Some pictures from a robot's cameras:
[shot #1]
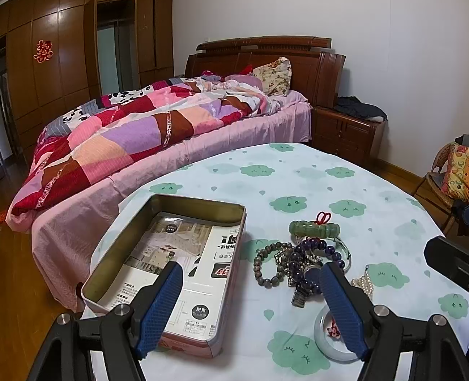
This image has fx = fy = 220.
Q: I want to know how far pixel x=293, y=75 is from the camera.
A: Estimated at 170.5 cm.
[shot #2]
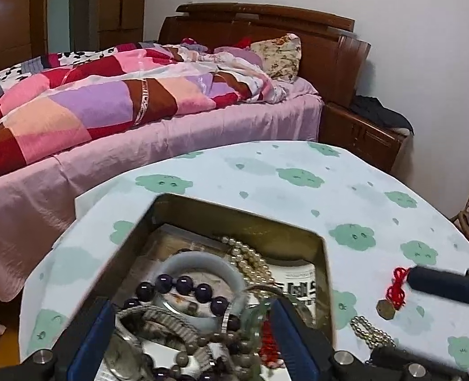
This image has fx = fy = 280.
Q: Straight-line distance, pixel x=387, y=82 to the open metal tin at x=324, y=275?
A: I get 189.9 cm.
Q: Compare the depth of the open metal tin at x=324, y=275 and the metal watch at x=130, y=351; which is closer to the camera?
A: The metal watch is closer.
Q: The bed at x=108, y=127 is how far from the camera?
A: Around 76.2 cm.
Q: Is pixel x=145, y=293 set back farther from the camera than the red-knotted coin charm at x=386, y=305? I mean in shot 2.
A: nope
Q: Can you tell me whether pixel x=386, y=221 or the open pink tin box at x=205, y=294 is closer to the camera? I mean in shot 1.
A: The open pink tin box at x=205, y=294 is closer to the camera.
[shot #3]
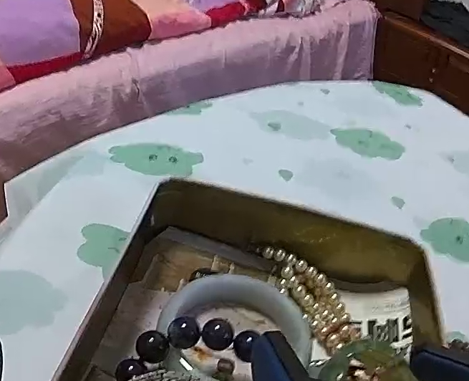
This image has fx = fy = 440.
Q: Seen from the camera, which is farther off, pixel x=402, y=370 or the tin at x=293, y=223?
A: My answer is the tin at x=293, y=223.
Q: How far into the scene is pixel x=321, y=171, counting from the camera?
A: Somewhere near 34.0 cm.
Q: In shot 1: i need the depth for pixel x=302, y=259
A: Roughly 25.6 cm from the viewpoint.
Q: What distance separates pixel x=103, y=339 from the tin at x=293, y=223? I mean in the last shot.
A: Roughly 11.4 cm in a straight line.
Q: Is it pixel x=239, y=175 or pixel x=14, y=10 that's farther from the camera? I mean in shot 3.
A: Pixel x=14, y=10 is the farther one.
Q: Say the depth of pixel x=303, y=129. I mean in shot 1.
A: Close to 160.4 cm.
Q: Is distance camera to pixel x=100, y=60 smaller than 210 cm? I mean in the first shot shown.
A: nope
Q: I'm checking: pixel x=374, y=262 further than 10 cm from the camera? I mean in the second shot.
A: yep
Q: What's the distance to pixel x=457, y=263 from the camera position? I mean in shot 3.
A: 28.2 cm.
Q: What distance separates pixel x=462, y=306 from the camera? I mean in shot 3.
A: I'd say 25.3 cm.
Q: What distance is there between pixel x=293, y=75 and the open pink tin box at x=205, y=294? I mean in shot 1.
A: Somewhere around 192.8 cm.
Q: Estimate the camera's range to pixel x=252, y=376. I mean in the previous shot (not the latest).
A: I'd estimate 13.6 cm.
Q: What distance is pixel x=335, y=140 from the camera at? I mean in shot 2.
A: Its depth is about 162.0 cm.
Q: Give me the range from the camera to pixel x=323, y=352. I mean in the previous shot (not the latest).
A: Somewhere near 7.6 cm.
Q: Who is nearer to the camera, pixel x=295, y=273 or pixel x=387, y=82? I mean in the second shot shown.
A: Pixel x=295, y=273 is the nearer one.
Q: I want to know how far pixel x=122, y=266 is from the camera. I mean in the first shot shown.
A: Around 26.1 cm.
